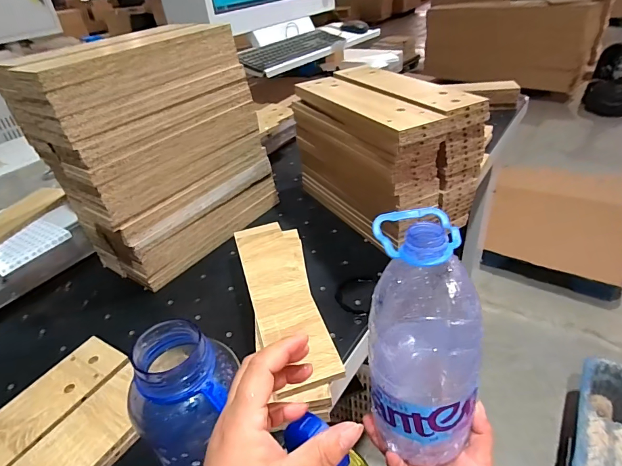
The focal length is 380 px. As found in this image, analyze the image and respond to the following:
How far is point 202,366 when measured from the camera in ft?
1.077

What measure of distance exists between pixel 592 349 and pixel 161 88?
1.678 meters

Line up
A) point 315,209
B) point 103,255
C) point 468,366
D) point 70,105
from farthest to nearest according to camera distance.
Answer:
1. point 315,209
2. point 103,255
3. point 70,105
4. point 468,366

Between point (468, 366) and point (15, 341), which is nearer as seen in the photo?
point (468, 366)

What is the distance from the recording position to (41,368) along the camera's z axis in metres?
0.611

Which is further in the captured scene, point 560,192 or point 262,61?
point 560,192

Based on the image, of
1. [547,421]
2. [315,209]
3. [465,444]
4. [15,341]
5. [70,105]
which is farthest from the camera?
[547,421]

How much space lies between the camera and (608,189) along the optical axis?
1.765m

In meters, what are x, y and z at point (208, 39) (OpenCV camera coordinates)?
(-0.192, -0.362, 0.720)

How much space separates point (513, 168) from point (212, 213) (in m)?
1.880

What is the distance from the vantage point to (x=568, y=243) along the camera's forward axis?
190.7 centimetres

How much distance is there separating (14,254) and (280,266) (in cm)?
49.6

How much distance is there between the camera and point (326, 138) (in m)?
0.789

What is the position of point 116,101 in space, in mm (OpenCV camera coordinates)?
(-306, -207, 601)

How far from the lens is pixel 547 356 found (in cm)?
149.4

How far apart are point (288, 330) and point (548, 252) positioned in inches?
74.91

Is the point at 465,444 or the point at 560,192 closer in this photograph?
the point at 465,444

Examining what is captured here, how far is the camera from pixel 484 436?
376 millimetres

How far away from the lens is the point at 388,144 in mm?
592

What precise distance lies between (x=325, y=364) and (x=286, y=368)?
201mm

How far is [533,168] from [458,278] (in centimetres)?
208.3

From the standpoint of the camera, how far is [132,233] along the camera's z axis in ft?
2.193

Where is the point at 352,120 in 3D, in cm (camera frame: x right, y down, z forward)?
(7.3, -19.8, 68.0)
